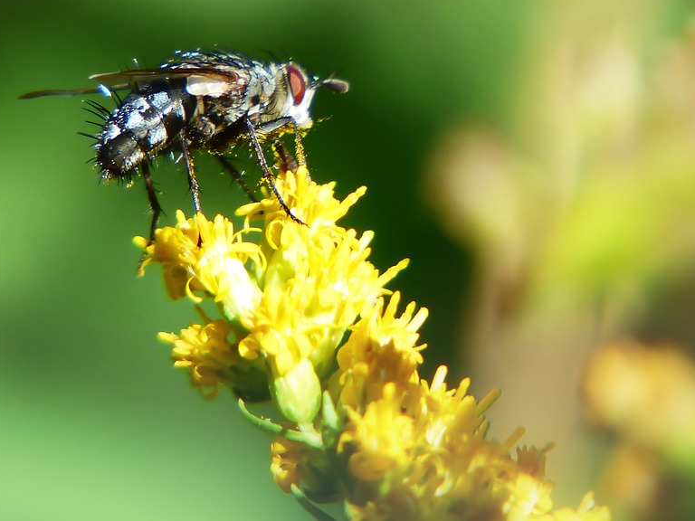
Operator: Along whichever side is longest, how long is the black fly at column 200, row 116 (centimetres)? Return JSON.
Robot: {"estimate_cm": 1.2}
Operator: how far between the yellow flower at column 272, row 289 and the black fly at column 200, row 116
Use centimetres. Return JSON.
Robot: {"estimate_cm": 1.2}
